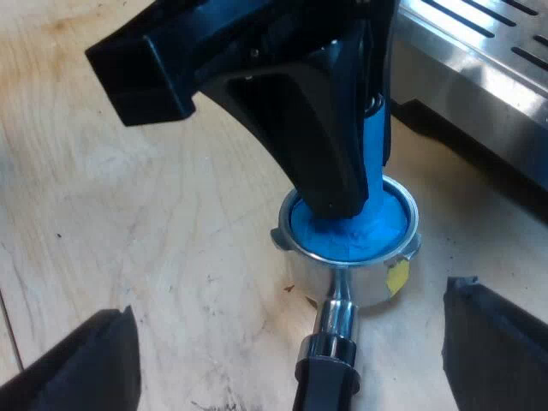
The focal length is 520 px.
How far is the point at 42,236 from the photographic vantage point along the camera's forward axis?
0.957 ft

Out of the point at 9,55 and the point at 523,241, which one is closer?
the point at 523,241

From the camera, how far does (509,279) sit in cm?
24.2

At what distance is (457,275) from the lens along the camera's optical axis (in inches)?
9.70

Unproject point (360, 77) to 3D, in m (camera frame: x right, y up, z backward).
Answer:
(0.025, 0.043, -0.166)

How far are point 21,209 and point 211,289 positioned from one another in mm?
133

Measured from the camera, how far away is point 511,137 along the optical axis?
246 millimetres

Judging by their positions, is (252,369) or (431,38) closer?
(252,369)

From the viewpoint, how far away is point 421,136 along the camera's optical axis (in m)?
0.31

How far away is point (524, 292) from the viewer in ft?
0.78

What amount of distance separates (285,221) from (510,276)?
0.11 metres

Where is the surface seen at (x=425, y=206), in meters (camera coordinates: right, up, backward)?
(0.076, 0.004, -0.274)

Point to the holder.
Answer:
[347,287]

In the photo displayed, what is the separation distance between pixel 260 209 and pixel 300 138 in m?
0.11

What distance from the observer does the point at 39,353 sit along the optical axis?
0.805ft

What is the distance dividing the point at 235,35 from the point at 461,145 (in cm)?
20.1

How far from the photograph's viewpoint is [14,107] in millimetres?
372

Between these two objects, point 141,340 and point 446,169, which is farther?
point 446,169
